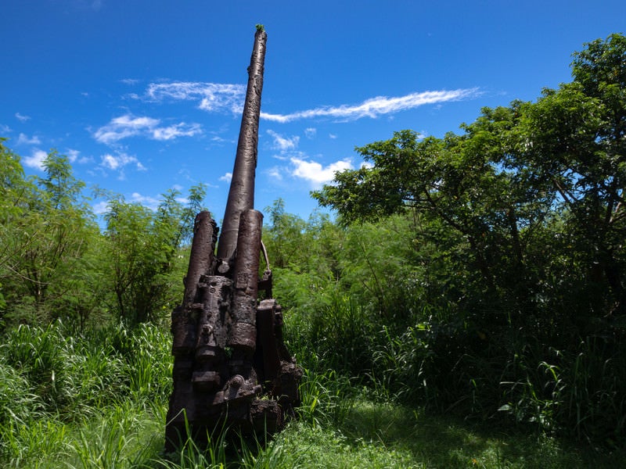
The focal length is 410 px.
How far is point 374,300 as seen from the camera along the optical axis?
7570mm

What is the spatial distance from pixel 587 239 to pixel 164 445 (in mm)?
5340

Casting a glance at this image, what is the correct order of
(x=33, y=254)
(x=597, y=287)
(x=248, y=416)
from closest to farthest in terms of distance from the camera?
1. (x=248, y=416)
2. (x=597, y=287)
3. (x=33, y=254)

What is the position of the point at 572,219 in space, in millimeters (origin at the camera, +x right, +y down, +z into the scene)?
(3413, -201, 5391)

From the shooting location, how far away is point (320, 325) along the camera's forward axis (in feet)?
23.6

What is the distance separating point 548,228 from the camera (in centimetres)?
598

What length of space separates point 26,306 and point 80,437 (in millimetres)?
3741

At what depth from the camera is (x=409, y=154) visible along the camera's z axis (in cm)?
664

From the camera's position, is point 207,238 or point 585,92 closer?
point 207,238

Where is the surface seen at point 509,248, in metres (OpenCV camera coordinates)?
(2.80, 0.21, 5.83)

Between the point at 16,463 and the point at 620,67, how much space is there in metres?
8.56

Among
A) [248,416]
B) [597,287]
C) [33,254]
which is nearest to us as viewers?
[248,416]

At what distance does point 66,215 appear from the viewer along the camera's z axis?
26.4 feet

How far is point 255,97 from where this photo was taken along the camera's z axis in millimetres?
5828

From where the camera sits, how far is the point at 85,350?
6277 millimetres

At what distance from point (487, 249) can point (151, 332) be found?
17.9 feet

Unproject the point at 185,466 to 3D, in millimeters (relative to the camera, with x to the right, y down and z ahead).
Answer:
(-997, 1818, 3211)

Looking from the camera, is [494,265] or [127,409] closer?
[127,409]

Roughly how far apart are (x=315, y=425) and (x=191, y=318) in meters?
2.07

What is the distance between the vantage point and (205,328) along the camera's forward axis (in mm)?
3311

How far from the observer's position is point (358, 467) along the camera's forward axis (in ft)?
11.9

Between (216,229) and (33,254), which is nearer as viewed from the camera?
(216,229)

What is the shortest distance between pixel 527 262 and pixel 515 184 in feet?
3.63
